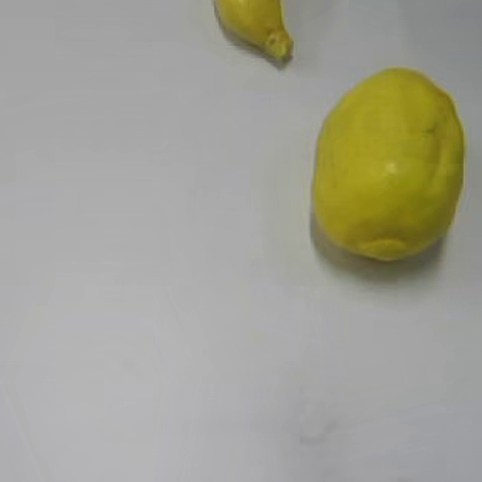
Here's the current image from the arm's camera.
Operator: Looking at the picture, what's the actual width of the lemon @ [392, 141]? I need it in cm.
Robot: around 6.1 cm
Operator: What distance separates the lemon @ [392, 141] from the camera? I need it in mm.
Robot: around 310 mm
